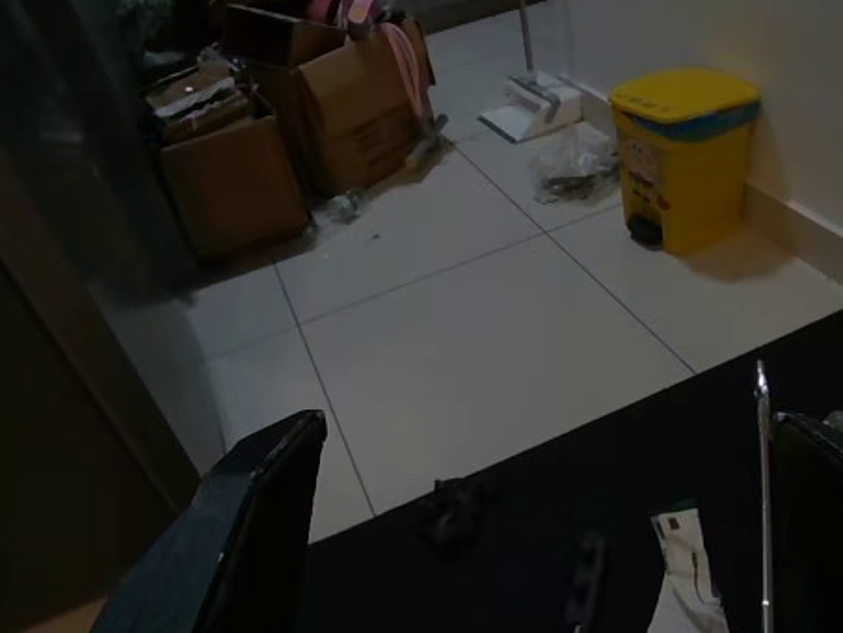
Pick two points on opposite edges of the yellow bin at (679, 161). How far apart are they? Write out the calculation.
Actual size ≈ 22.0 cm
Opposite edges: (622, 168), (746, 154)
Size in the image = √((746 − 622)² + (168 − 154)²) = 125 px
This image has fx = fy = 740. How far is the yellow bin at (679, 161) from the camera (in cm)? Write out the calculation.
Distance from the camera = focal length × actual size ÷ size in the image = 740 × 22.0 ÷ 125 = 130.2 cm
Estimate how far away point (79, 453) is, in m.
0.843
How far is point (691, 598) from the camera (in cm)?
83.2
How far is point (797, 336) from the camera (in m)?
1.162
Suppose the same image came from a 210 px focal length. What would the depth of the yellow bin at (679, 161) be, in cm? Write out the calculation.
Distance from the camera = focal length × actual size ÷ size in the image = 210 × 22.0 ÷ 125 = 37.0 cm
